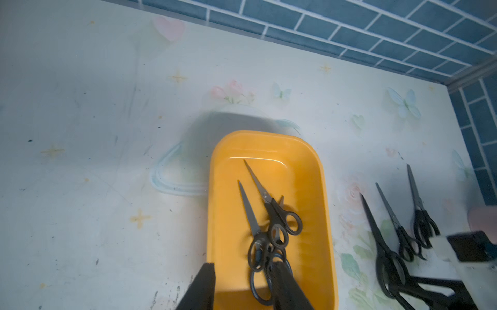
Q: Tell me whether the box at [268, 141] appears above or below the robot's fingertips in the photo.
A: above
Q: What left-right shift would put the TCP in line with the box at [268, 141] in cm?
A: 3.6 cm to the right
